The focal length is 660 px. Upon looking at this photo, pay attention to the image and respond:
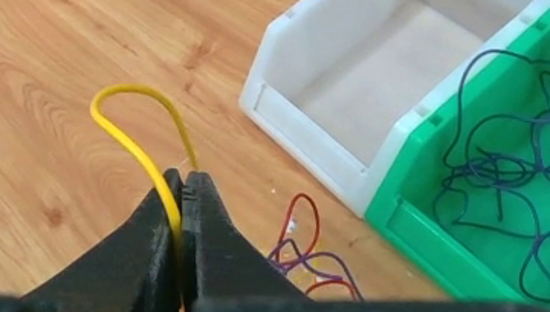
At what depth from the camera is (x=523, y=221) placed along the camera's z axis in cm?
42.0

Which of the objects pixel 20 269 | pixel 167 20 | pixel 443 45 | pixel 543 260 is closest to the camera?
pixel 543 260

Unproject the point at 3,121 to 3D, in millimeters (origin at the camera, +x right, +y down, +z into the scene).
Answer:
(-226, -28, 529)

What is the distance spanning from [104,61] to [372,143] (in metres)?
0.236

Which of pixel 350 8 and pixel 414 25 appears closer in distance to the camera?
pixel 350 8

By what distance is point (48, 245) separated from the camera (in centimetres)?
46.6

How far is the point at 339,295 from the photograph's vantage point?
0.421 m

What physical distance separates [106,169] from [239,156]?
4.04 inches

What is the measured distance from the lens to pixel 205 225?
0.107 metres

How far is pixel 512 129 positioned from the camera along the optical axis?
443 mm

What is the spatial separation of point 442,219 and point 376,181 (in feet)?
0.195

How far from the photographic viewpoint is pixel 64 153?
1.651ft

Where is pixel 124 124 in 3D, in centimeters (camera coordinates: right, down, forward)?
(-11.9, -2.5, 50.8)

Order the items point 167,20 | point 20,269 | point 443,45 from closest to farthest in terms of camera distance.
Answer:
point 20,269 < point 443,45 < point 167,20

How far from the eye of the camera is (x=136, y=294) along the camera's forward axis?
0.258 feet

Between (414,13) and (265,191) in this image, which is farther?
(414,13)

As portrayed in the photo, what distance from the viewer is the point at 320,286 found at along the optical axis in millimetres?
424

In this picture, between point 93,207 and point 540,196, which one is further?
point 93,207

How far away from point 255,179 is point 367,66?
121 millimetres

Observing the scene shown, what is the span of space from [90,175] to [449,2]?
0.973 feet

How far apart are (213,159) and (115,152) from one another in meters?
0.079

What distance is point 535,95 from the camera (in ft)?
1.458

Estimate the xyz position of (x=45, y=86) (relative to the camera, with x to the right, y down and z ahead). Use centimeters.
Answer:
(-19.6, -5.9, 54.1)
